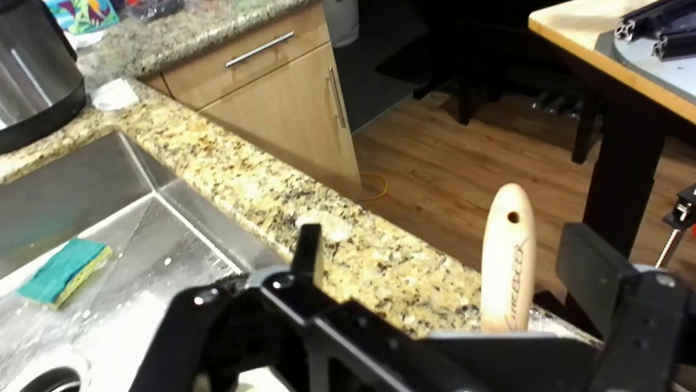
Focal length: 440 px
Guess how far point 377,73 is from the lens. Roughly 2.511 meters.
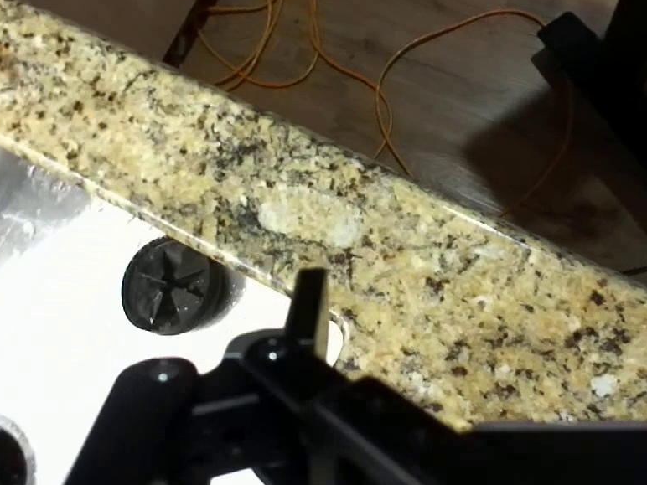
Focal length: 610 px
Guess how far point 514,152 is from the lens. Roughly 1.172 meters.
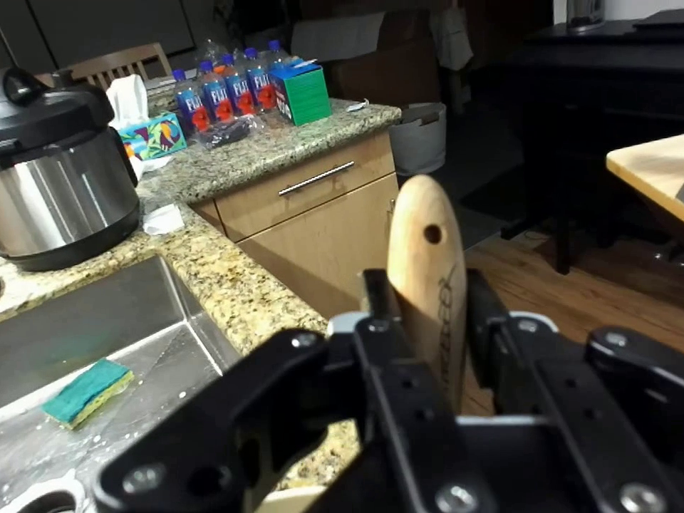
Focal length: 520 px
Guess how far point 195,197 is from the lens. Roughly 1.046 meters.
